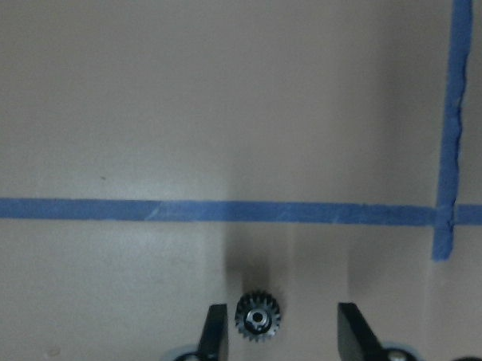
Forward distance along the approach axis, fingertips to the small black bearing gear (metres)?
0.018 m
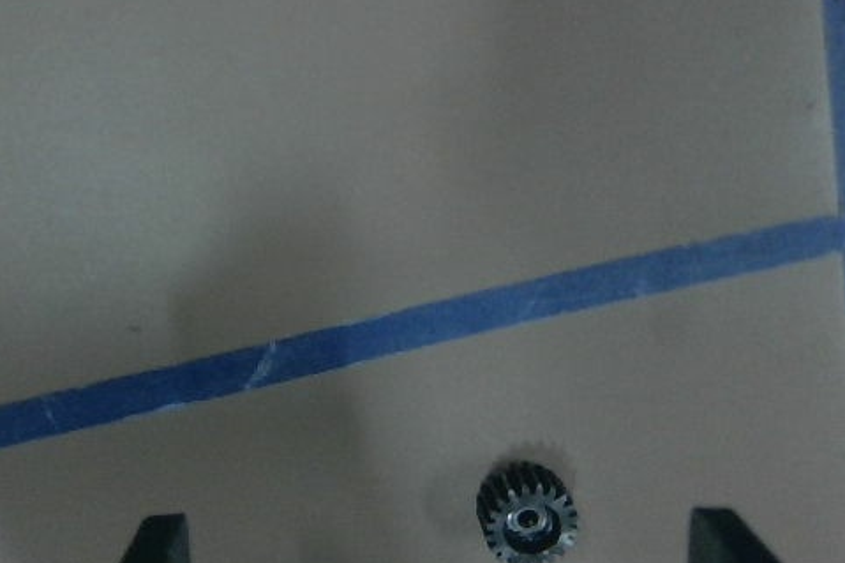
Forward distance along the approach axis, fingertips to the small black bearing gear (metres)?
0.029 m
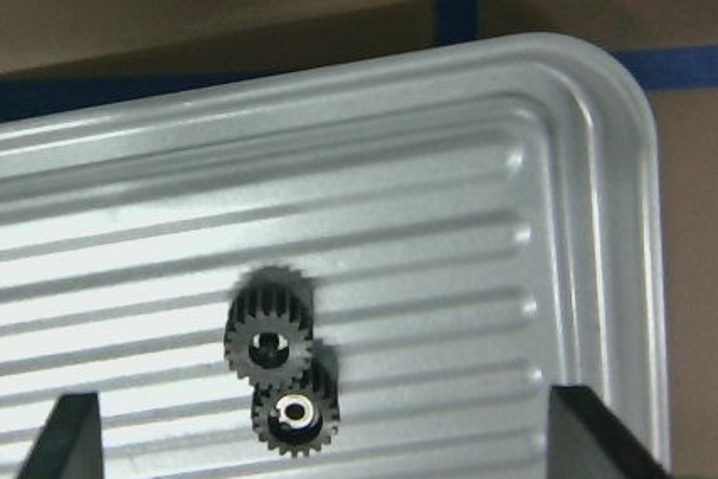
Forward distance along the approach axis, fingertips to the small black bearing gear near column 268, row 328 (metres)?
0.024 m
